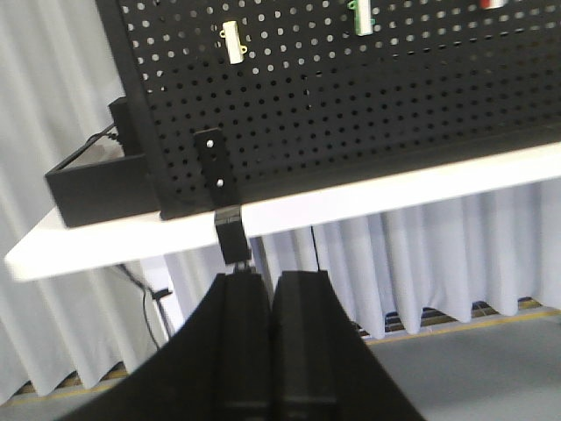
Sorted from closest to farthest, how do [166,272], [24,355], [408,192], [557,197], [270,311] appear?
[270,311] → [408,192] → [166,272] → [557,197] → [24,355]

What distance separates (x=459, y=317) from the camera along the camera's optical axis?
1.397 m

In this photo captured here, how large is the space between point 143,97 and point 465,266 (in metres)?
1.191

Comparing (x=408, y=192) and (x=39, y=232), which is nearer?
(x=408, y=192)

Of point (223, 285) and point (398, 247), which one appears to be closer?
point (223, 285)

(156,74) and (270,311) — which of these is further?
(156,74)

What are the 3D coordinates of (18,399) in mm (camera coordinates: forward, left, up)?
(1483, 860, -707)

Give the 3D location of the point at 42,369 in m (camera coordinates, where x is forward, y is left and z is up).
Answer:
(1.443, 0.756, -0.587)

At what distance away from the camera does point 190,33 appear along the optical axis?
1.412 feet

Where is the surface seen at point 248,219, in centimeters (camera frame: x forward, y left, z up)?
(48.2, 2.5, -3.1)

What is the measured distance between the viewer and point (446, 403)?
117.3 centimetres

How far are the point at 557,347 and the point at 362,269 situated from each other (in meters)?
0.600

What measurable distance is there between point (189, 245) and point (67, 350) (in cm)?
116.3

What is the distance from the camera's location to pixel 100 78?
45.79 inches

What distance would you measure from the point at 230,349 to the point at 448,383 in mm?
1350

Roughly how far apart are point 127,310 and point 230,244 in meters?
1.037

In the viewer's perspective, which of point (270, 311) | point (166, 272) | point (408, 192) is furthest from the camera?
point (166, 272)

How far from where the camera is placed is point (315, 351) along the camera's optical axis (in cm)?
8.5

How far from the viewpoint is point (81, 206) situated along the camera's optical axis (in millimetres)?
525

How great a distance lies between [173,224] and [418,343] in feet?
3.791

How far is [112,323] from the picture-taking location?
136.0 cm

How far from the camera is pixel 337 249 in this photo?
4.289 ft

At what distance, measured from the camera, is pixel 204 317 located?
0.095m
